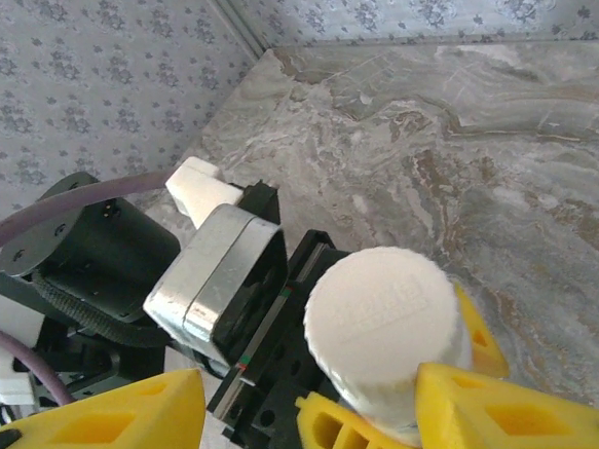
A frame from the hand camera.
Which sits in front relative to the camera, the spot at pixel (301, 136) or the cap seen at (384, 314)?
cap seen at (384, 314)
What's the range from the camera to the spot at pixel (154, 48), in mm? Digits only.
743
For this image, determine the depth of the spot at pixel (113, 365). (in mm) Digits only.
226
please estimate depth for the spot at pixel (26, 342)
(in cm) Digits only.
22.2
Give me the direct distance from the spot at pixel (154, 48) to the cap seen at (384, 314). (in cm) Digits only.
78.2
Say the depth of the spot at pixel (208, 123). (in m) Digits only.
0.779
